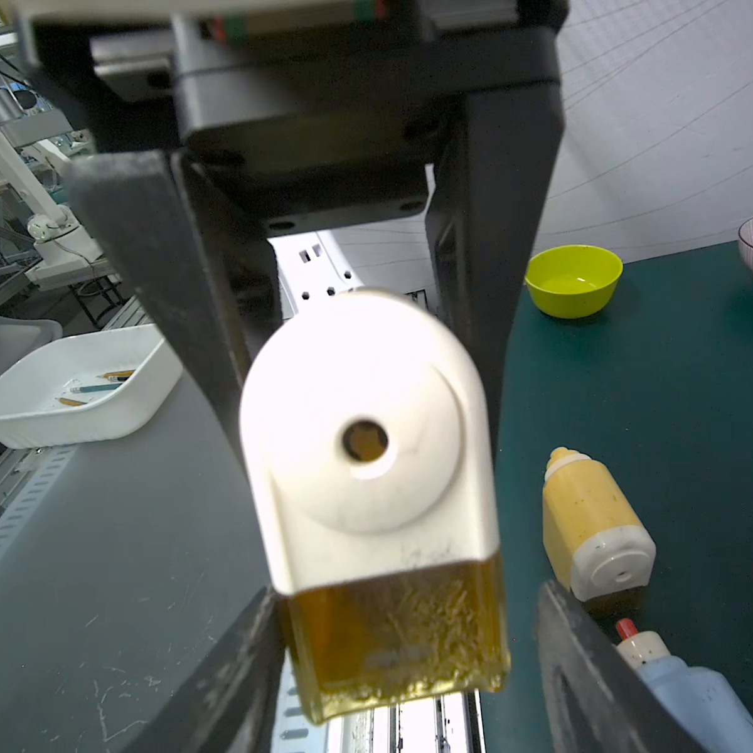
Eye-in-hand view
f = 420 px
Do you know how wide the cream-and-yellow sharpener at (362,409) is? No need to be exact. About 2in
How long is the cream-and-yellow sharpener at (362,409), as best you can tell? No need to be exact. About 3in
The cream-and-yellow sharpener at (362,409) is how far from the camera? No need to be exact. About 3in
